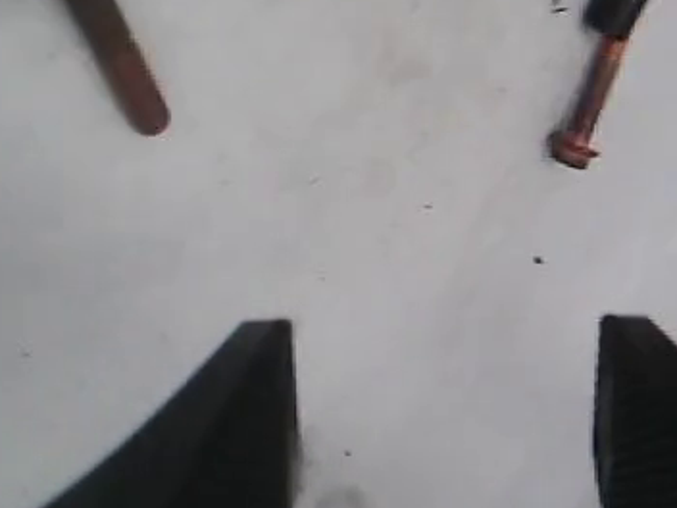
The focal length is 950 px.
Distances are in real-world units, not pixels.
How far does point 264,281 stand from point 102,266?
58 millimetres

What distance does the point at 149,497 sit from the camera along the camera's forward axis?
0.270 ft

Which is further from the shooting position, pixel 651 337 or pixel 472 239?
pixel 472 239

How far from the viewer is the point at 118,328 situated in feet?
0.89

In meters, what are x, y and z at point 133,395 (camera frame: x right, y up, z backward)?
(-0.058, -0.039, -0.287)

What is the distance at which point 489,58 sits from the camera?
1.064 ft

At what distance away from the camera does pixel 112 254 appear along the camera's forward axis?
0.843 feet

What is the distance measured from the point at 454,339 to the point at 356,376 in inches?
2.15

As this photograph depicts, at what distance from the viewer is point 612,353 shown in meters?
0.11

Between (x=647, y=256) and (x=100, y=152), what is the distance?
329 mm

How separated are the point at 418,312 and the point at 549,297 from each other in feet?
0.30

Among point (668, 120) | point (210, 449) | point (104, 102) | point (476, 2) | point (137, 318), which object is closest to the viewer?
point (210, 449)

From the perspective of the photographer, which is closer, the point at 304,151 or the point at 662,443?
the point at 662,443

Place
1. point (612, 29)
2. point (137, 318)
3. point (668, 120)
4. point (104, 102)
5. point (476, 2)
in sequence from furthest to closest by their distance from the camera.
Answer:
point (668, 120)
point (612, 29)
point (476, 2)
point (137, 318)
point (104, 102)

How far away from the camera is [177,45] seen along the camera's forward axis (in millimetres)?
240

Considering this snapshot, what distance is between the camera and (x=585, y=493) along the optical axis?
1.890 ft

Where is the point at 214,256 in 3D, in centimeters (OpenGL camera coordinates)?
(-3.6, 0.0, -28.2)

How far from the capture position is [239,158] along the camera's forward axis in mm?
270

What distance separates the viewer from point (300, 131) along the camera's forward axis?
28.1 cm

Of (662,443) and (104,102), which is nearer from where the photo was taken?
(662,443)

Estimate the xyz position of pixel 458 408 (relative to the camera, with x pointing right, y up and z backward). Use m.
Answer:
(0.052, -0.067, -0.421)

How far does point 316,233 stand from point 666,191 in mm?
237

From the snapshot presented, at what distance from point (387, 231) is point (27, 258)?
127 mm
